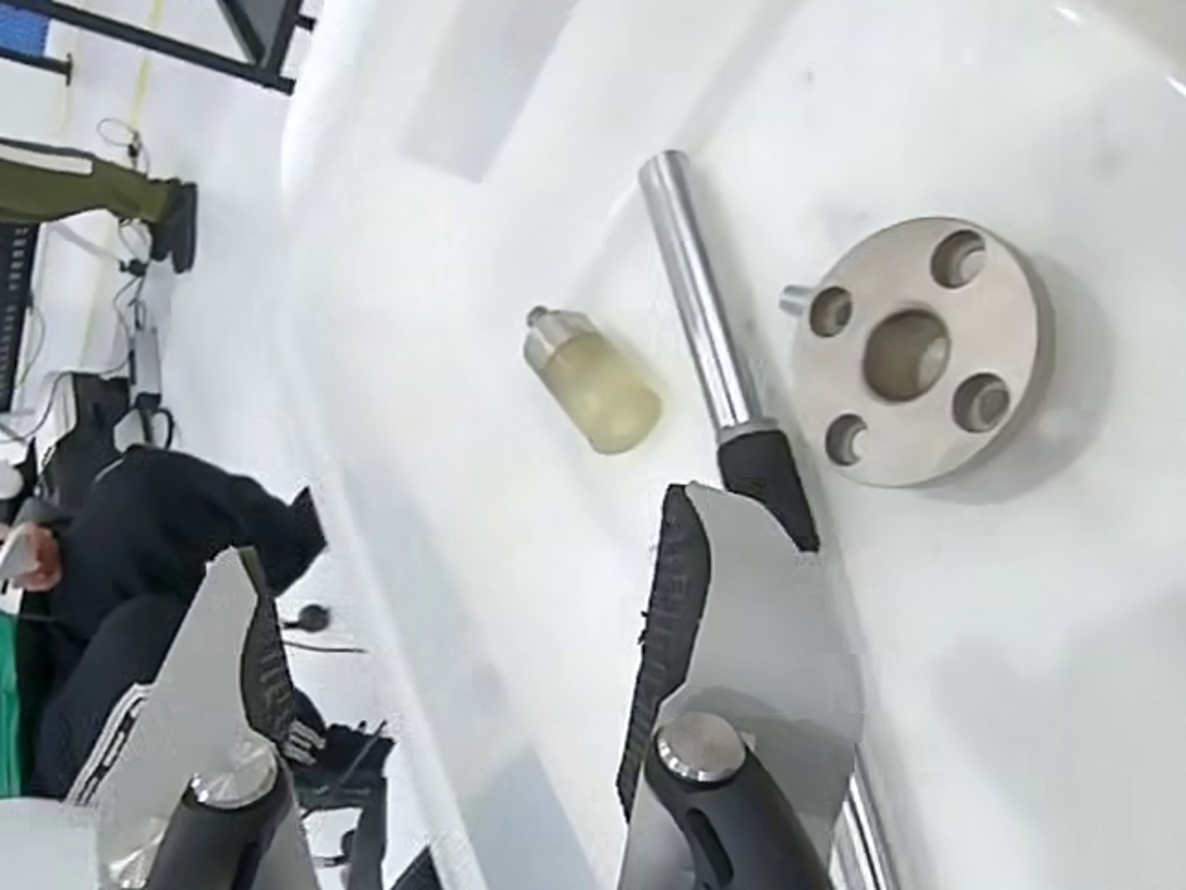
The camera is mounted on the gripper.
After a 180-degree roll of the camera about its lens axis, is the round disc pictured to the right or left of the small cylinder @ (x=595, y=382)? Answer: left
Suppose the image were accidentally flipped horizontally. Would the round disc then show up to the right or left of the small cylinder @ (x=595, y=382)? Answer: left
